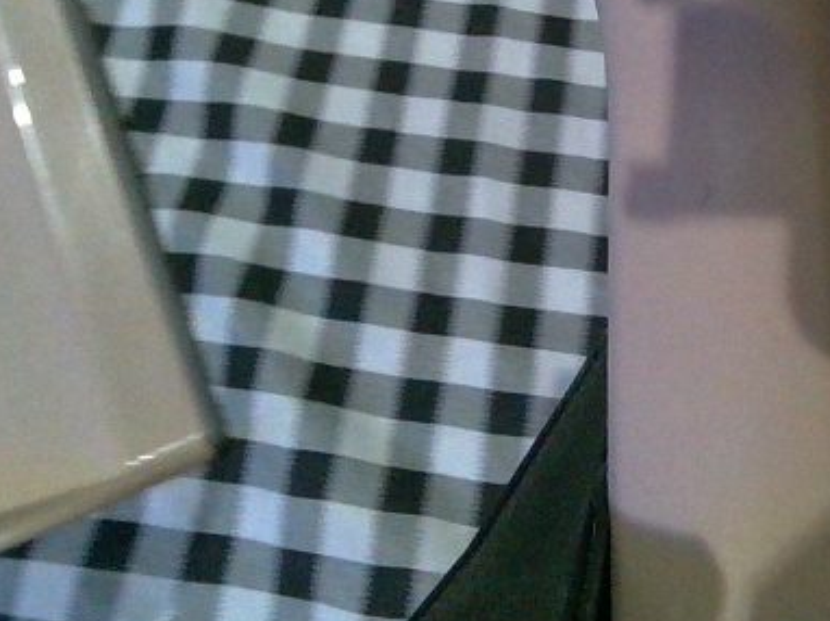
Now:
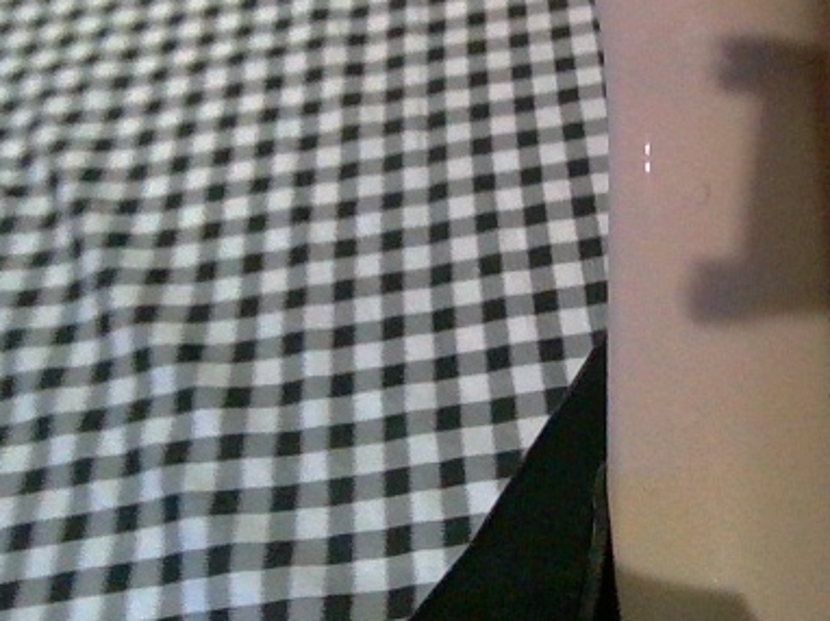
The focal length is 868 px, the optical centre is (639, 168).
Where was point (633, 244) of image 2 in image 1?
moved
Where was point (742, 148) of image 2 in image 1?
moved
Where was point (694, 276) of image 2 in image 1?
moved
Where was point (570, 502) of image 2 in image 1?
on the gripper
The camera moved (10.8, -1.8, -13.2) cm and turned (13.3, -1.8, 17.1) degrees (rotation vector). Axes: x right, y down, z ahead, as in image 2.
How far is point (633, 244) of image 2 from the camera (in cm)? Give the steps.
In image 1: it moved, so can't triangulate
Estimated depth ≈ 8.0 cm
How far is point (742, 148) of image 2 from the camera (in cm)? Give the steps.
In image 1: it moved, so can't triangulate
Estimated depth ≈ 7.8 cm
